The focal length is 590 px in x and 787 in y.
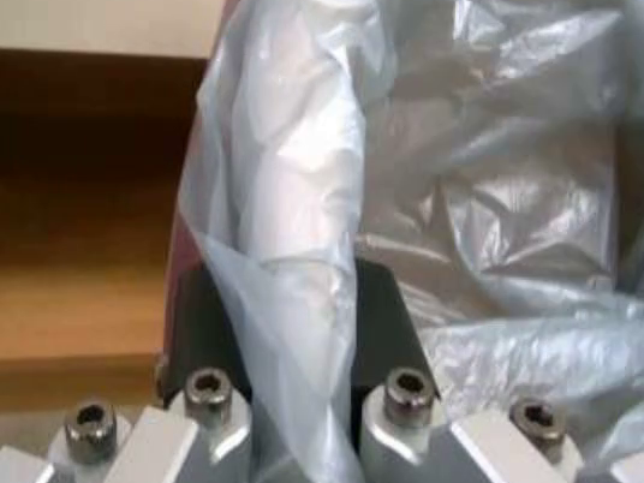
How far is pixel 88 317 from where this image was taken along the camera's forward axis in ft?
1.572

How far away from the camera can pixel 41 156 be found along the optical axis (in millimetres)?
590

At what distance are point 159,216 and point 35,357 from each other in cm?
17.8

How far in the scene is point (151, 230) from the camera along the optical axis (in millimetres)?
566

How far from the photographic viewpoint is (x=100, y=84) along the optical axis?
0.645 metres

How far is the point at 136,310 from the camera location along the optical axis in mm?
500

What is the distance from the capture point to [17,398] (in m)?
0.464

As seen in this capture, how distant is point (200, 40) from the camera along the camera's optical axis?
1.170ft

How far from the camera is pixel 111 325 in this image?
48.1 centimetres

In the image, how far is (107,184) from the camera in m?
0.591

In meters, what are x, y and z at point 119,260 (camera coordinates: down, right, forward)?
(0.013, -0.190, 0.531)

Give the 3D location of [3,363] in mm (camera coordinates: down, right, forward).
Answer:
(73, -253, 433)

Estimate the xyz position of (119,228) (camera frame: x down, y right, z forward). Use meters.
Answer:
(-0.009, -0.199, 0.555)
